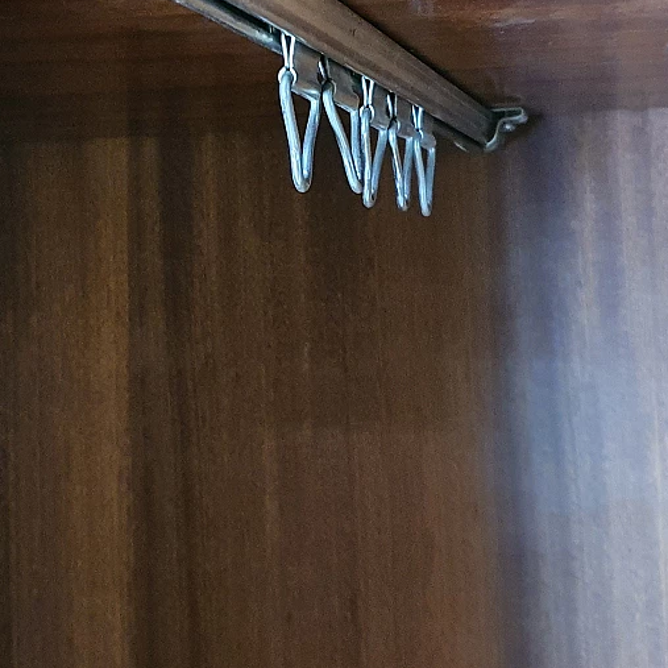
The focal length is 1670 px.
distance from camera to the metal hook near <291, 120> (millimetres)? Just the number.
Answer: 538
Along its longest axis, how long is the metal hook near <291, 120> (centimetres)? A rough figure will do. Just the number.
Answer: 6
